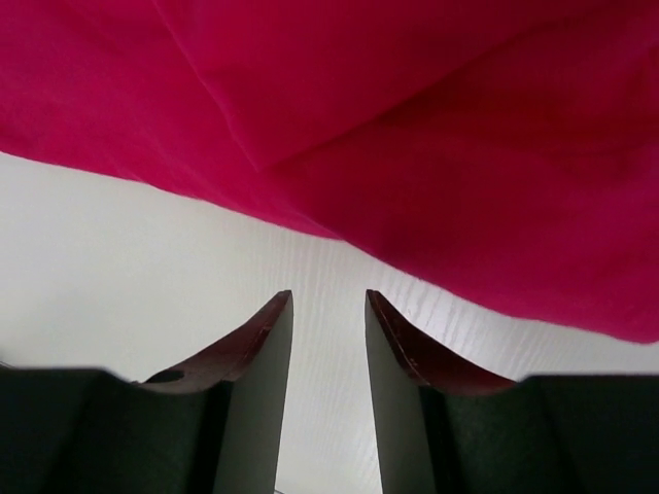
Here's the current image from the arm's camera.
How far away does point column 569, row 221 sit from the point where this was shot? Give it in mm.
approximately 128 mm

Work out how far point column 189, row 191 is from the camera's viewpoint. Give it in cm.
approximately 19.9 cm

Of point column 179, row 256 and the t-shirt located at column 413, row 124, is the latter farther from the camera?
no

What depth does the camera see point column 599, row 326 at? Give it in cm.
approximately 14.6 cm

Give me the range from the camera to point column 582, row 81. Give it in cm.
approximately 12.2 cm

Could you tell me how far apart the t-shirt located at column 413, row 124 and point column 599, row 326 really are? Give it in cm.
approximately 10.1 cm

